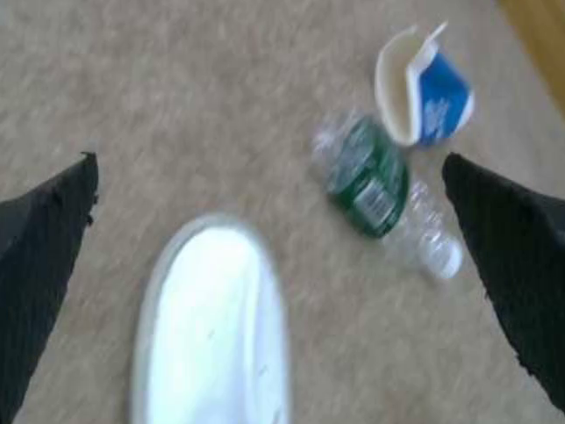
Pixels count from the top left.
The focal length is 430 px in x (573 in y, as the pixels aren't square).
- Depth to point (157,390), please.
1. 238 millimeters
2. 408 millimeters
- 1
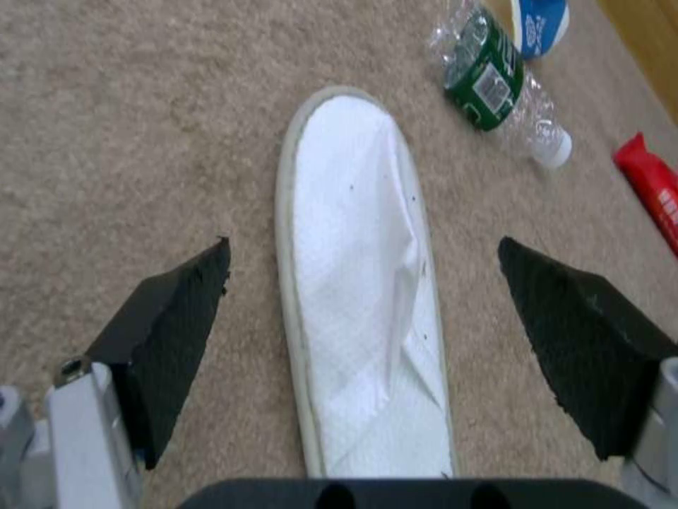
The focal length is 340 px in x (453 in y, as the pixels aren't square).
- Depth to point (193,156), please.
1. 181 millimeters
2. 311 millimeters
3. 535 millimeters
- 1
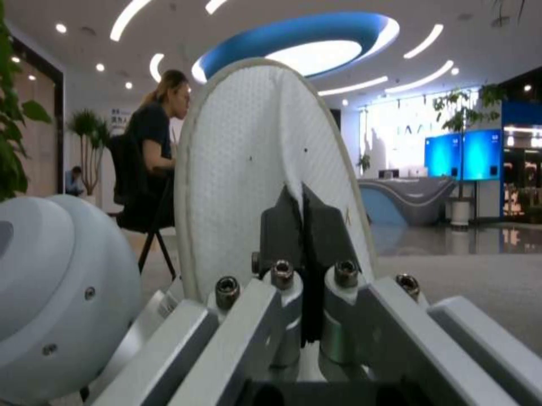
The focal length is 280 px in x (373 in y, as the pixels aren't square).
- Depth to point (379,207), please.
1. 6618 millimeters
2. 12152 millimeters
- 1
